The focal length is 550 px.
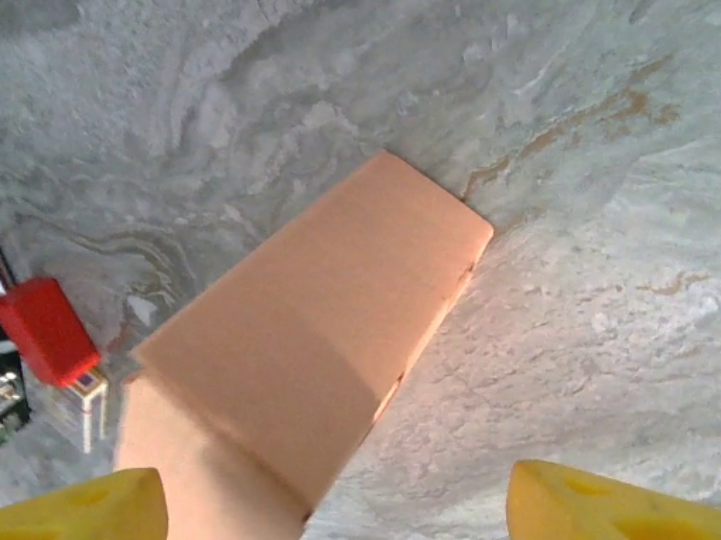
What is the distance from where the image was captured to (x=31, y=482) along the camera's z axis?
61.0 centimetres

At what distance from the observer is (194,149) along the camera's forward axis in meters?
0.203

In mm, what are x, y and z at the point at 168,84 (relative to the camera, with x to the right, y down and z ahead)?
(-68, -66, 193)

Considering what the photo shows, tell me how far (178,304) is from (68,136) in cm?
9.0

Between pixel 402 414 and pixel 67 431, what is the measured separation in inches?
11.48

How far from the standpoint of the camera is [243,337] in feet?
0.353

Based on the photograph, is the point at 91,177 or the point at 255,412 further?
the point at 91,177

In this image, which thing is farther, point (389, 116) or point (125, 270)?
point (125, 270)

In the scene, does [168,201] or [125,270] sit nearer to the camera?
[168,201]

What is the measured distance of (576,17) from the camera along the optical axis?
0.413 feet

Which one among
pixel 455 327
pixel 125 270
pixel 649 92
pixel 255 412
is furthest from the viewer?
pixel 125 270

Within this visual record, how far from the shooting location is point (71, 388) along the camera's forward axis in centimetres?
34.0

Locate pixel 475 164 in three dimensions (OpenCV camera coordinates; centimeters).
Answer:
(3.2, -2.9, 15.5)

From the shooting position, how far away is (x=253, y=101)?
0.179m

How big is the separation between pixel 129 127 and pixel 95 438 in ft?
0.899

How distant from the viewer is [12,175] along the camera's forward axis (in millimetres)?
276

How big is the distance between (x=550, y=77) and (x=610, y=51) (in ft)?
0.044

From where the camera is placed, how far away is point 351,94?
0.530 feet

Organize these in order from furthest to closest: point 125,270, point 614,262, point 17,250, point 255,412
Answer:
point 17,250, point 125,270, point 614,262, point 255,412

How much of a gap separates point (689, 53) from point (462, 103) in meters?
0.051

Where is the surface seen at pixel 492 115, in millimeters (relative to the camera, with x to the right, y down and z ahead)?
(34, -40, 146)

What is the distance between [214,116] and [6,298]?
0.652 feet

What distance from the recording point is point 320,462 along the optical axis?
97 mm
